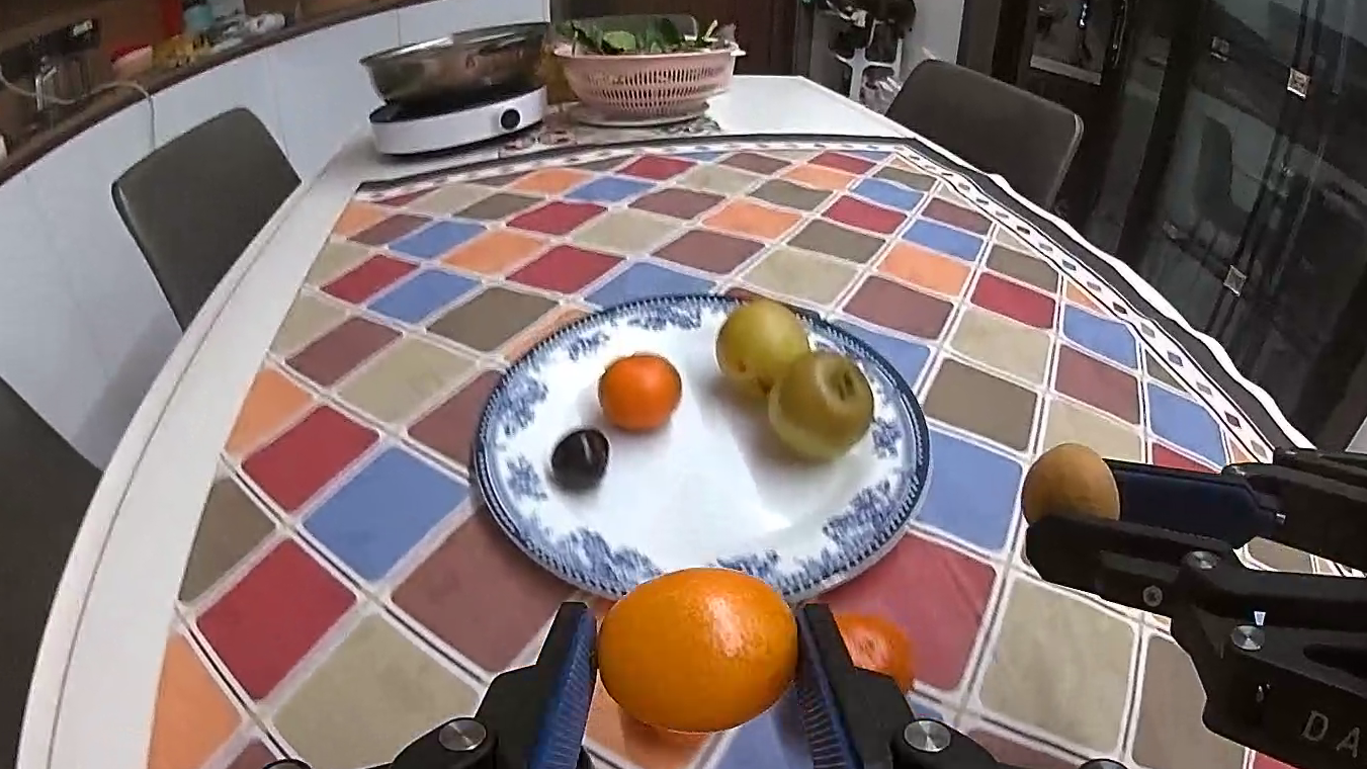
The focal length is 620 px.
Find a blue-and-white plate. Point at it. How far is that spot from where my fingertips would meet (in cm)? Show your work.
Where the fingertips would meet: pixel (691, 624), depth ≈ 13.1 cm
Blue-and-white plate: pixel (708, 489), depth ≈ 27.5 cm
Ahead = object depth - fingertip depth = 27.5 - 13.1 = 14.4 cm
Right of the fingertips ≈ 0.7 cm
Down from the fingertips ≈ -2.3 cm
Total distance = √(ahead² + right² + down²) = √(14.4² + 0.7² + (-2.3)²) = 14.6 cm
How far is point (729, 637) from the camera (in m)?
0.101
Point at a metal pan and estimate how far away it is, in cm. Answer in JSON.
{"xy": [449, 69], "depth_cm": 59.7}
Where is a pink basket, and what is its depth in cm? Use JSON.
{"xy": [624, 87], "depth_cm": 65.7}
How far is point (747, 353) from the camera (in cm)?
29.5
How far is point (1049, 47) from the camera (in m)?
1.829
